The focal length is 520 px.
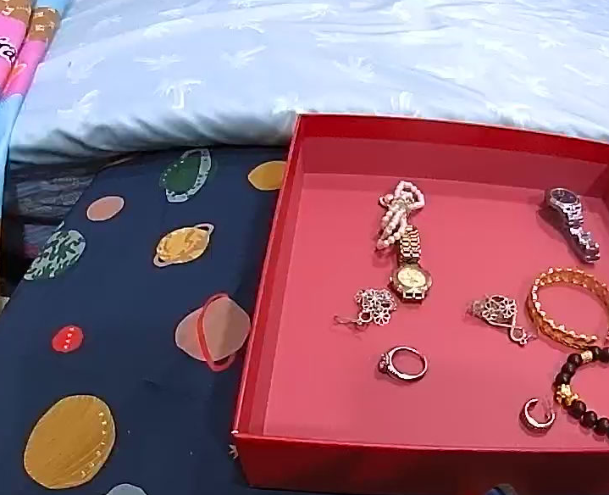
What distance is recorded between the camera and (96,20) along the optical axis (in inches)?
23.08

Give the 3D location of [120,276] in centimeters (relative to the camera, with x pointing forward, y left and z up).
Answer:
(31.1, 11.4, -1.5)

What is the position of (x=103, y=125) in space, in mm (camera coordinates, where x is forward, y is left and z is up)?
(387, 157, 102)

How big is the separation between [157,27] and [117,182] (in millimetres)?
232

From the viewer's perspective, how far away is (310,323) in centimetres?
27.1

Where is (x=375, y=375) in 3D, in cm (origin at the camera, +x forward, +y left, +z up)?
(24.7, -3.5, -6.1)

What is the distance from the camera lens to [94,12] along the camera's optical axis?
620mm

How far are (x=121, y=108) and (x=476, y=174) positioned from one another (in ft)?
0.905

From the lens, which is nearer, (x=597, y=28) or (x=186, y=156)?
(x=186, y=156)

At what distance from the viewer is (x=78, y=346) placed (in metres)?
0.270

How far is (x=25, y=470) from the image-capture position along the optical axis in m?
0.211

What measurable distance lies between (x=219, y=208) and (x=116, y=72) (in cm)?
20.4

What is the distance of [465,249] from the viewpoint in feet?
1.028

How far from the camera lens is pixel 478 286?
0.950 ft

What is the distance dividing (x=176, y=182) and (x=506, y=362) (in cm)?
26.4

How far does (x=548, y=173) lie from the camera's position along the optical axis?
0.349m

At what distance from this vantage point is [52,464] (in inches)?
8.42

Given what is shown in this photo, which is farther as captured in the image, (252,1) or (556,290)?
(252,1)

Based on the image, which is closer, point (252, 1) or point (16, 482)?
point (16, 482)

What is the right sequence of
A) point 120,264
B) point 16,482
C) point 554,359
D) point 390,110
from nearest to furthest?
point 16,482 < point 554,359 < point 120,264 < point 390,110

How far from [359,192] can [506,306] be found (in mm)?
132

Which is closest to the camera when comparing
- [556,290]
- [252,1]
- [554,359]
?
[554,359]

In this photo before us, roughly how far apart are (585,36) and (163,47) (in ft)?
1.657
